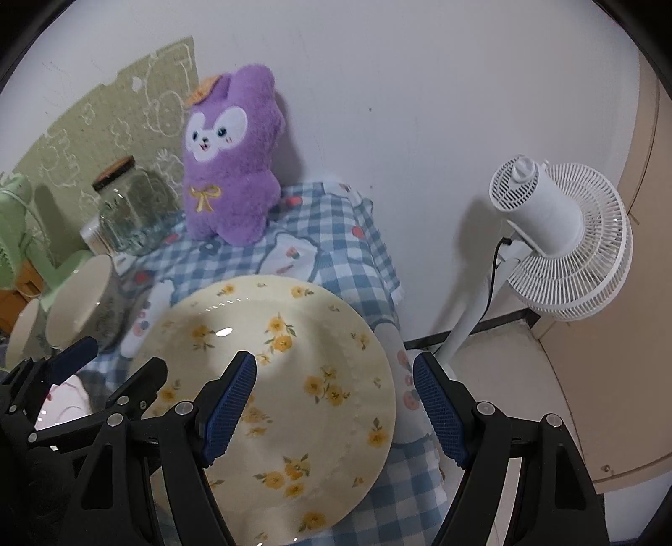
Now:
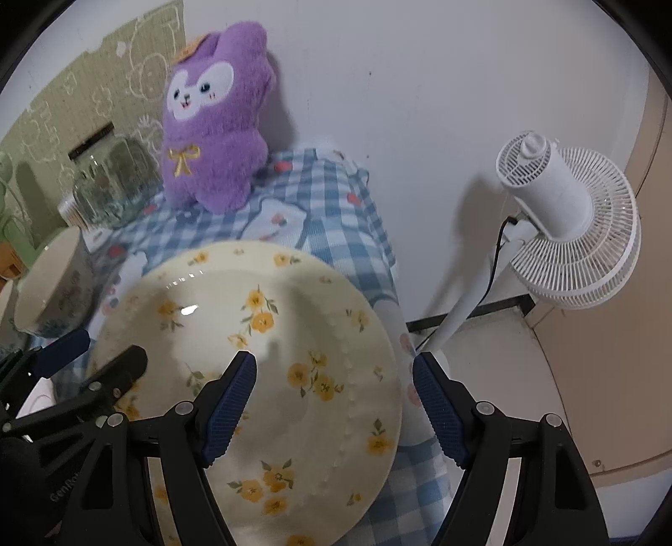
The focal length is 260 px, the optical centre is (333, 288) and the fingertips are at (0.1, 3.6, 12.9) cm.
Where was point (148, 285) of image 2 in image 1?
[182, 312]
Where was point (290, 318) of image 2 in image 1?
[305, 339]
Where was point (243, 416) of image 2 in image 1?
[267, 419]
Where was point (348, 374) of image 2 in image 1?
[354, 384]
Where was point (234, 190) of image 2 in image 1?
[251, 226]
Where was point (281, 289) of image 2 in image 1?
[297, 316]
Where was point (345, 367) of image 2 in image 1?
[351, 378]
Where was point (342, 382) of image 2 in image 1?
[348, 390]
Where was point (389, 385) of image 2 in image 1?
[386, 392]
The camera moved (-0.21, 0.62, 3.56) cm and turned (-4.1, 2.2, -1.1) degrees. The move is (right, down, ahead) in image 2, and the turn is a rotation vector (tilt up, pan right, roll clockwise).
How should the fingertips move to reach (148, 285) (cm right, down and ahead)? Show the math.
Match in image 1: (182, 312)
Lens distortion: too large to triangulate
Depth by eye: about 15.5 cm
Right of the camera: about -13.6 cm
Down from the camera: about -0.3 cm
From the fingertips = (right, down, depth) - fingertips = (-13.6, -0.3, 15.5) - (0.1, 3.6, 12.9) = (-13.7, -3.9, 2.6) cm
Between the fingers? no
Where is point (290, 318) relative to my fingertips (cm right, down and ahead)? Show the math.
Match in image 1: (305, 339)
Lens distortion: small
Corrected for the turn = (305, 339) rotated by (4.1, -2.2, 1.1) degrees = (294, 319)
Parallax in x = 294 - 290 = 4 px, too small to triangulate
Depth by eye: about 15.7 cm
Right of the camera = (x - centre x) * depth / focal length = (290 - 333) * 15.7 / 260 = -2.6 cm
Down from the camera = (y - centre y) * depth / focal length = (318 - 288) * 15.7 / 260 = 1.8 cm
From the fingertips = (right, down, depth) - fingertips = (-2.6, 1.8, 15.7) - (0.1, 3.6, 12.9) = (-2.7, -1.8, 2.8) cm
Between the fingers? no
